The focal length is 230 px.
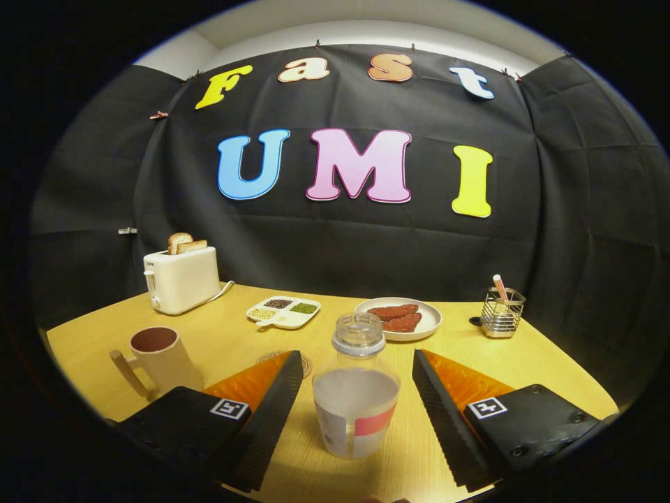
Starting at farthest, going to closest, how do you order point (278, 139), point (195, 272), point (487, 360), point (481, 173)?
point (278, 139)
point (481, 173)
point (195, 272)
point (487, 360)

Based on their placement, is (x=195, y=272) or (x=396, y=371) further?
(x=195, y=272)

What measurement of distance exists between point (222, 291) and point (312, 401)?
1.684 feet

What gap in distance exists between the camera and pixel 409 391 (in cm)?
24.4

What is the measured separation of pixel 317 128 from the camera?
0.709m

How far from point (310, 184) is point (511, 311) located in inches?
27.68

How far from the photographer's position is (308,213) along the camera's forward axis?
74.2 centimetres

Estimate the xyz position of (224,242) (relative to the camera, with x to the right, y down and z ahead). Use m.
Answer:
(-0.425, -0.044, 0.803)

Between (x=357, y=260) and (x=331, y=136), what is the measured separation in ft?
1.637

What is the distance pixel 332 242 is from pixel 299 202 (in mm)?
189

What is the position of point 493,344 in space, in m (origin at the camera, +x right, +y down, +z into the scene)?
(0.302, 0.208, 0.330)

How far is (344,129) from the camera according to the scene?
0.696 meters

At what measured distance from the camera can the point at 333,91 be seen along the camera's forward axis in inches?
27.01

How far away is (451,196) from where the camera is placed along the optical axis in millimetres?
665

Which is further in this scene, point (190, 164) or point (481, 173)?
point (190, 164)

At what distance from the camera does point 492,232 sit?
2.144 feet

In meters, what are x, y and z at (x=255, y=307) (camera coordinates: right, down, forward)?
(-0.196, 0.153, 0.518)

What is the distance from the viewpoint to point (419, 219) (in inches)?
27.14

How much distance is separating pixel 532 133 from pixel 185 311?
1.464 metres

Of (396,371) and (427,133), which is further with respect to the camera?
(427,133)

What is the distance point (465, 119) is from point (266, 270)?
990 mm

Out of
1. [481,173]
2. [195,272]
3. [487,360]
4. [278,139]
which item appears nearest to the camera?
[487,360]

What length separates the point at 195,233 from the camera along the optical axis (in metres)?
0.826
